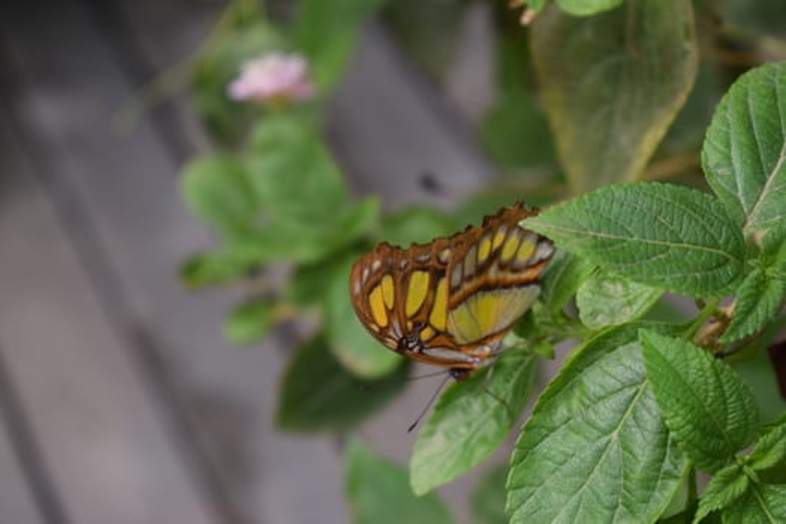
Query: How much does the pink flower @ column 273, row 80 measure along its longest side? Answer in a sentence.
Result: The maximum extent of the pink flower @ column 273, row 80 is roughly 0.027 m.
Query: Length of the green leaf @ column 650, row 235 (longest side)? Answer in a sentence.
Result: The longest side of the green leaf @ column 650, row 235 is approximately 0.047 m.
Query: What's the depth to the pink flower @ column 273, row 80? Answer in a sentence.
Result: The pink flower @ column 273, row 80 is at a depth of 0.557 m.
